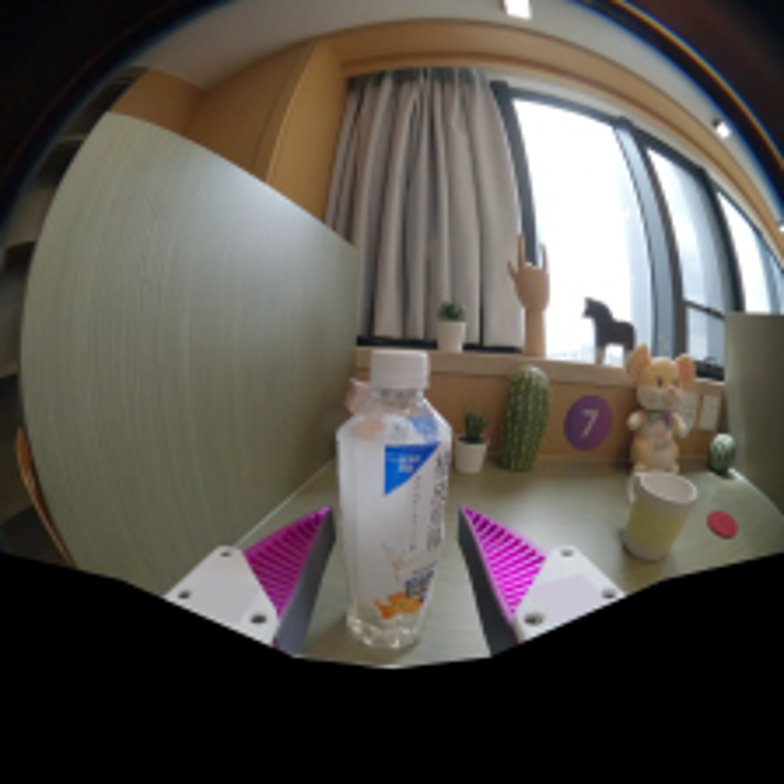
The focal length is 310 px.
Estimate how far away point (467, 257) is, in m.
0.804
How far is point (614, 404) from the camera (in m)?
0.516
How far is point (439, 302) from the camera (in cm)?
82.1
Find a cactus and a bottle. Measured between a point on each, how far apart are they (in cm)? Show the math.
Cactus: at (526, 411), depth ~ 48.0 cm
Bottle: at (397, 449), depth ~ 14.1 cm
Gap in the image plane ~ 22.2 cm
Depth gap = 48.0 - 14.1 = 33.9 cm
Total distance = sqrt(gap in the image plane**2 + depth gap**2) = sqrt(22.2**2 + 33.9**2) = 40.5 cm
